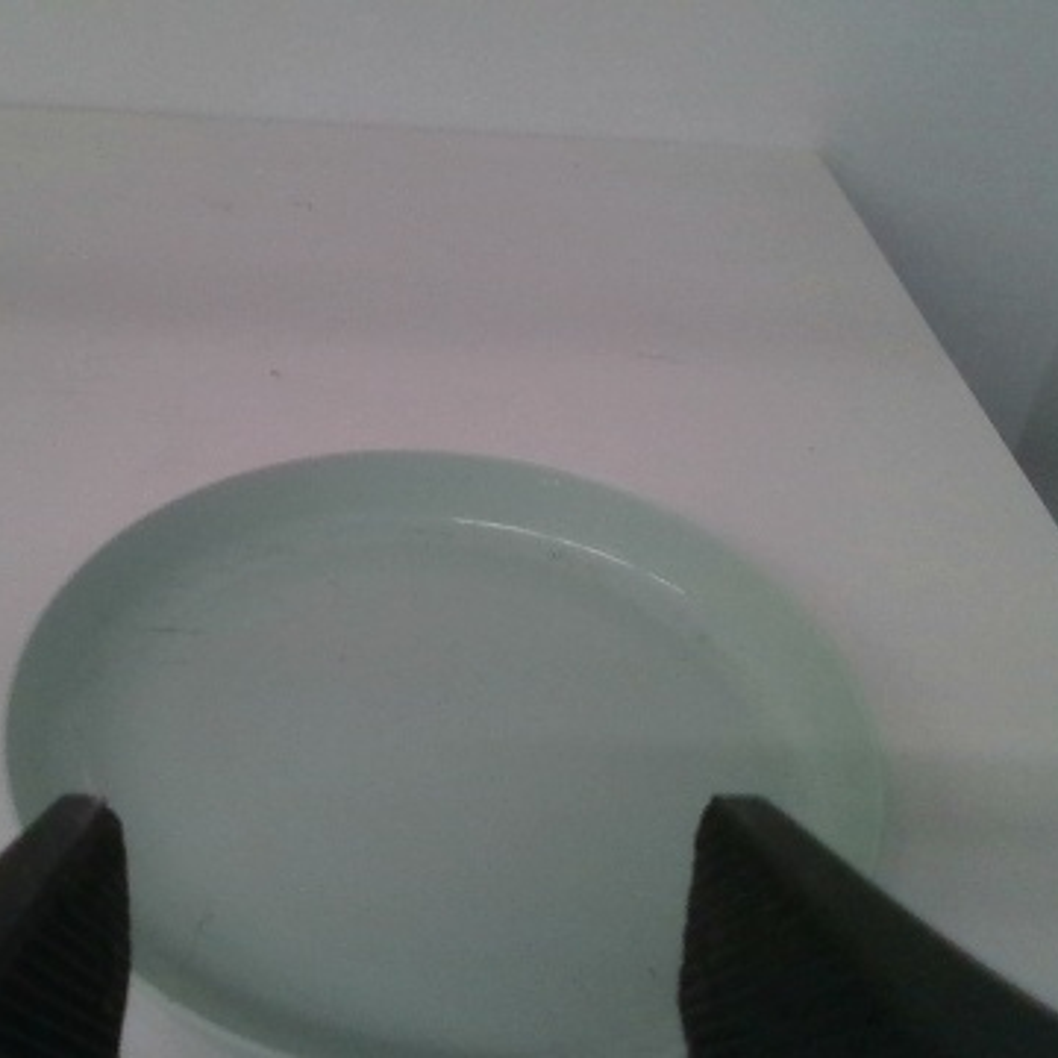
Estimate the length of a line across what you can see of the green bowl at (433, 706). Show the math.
Real size ≈ 18.8 cm
Edges: (7, 755), (877, 755)
Apparent size = 877 - 7 = 870 px
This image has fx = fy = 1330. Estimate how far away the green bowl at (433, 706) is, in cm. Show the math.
Depth = focal length * real size / apparent size = 1330 * 18.8 / 870 = 28.7 cm
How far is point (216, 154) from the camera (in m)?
0.570
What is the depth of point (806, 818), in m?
0.289
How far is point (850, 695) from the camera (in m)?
0.306
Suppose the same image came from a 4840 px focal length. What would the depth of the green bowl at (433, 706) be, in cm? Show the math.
Depth = focal length * real size / apparent size = 4840 * 18.8 / 870 = 104.6 cm
